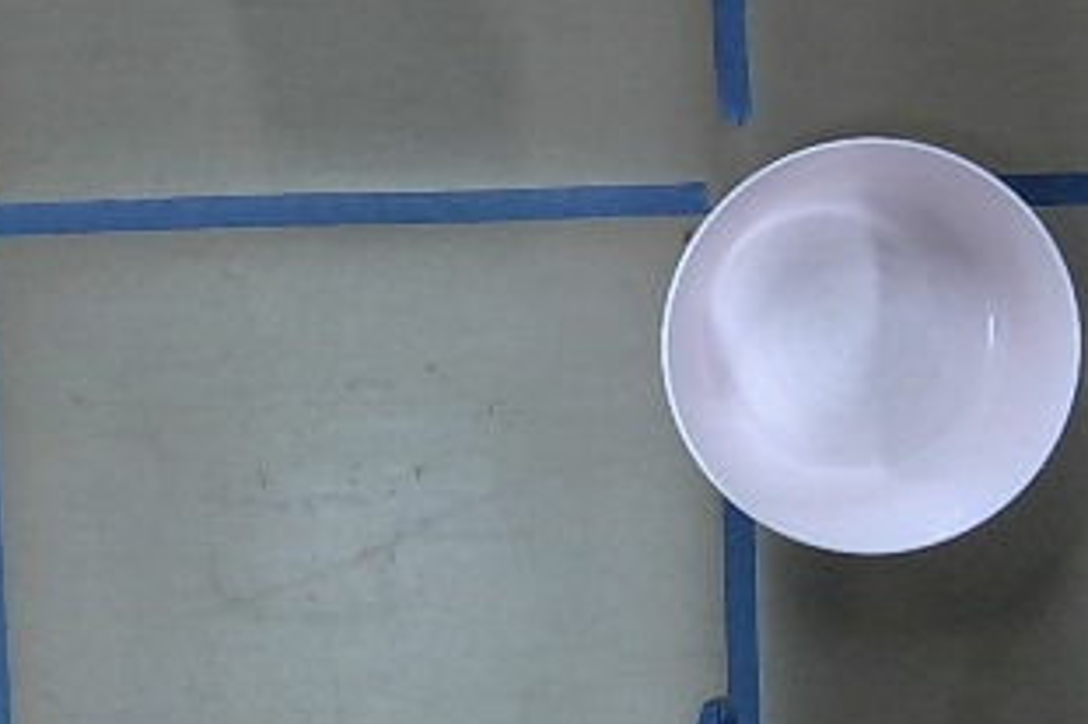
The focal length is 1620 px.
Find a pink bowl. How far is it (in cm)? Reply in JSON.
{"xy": [872, 341], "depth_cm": 50.7}
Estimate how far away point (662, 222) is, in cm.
50.8
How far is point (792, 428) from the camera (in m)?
0.509
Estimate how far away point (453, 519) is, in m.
0.516
